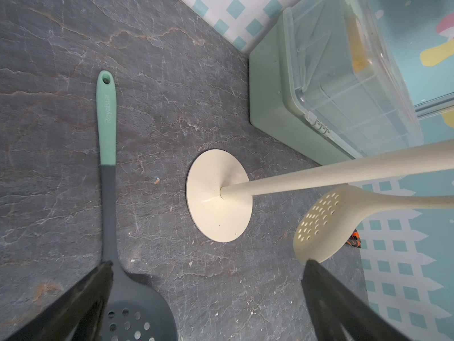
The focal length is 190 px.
In the gripper's forward direction, the gap from the tips to the cream slotted spoon at pixel [327, 226] measures 7.8 cm.
Centering the tool tip on the cream slotted spoon at pixel [327, 226] calls for a sideways translation of 11.6 cm right.
